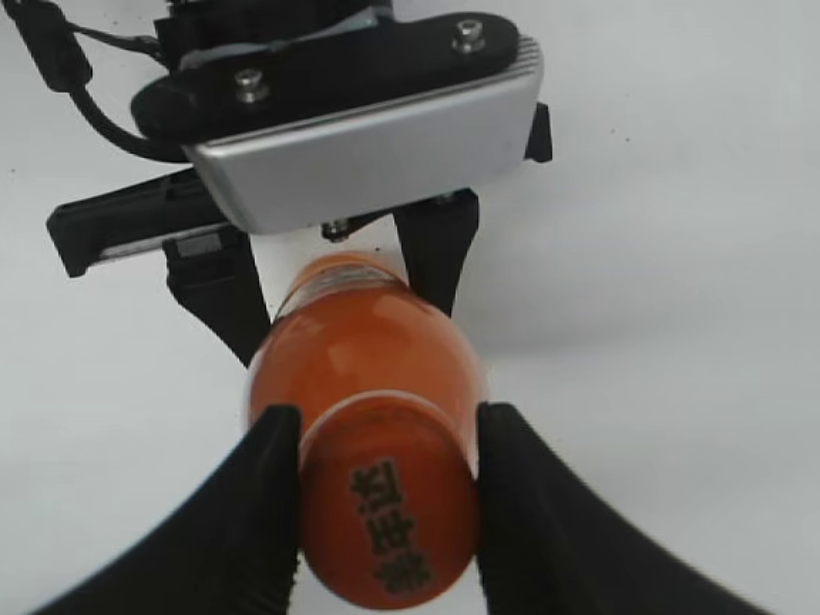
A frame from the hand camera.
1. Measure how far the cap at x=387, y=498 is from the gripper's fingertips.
0.014 m
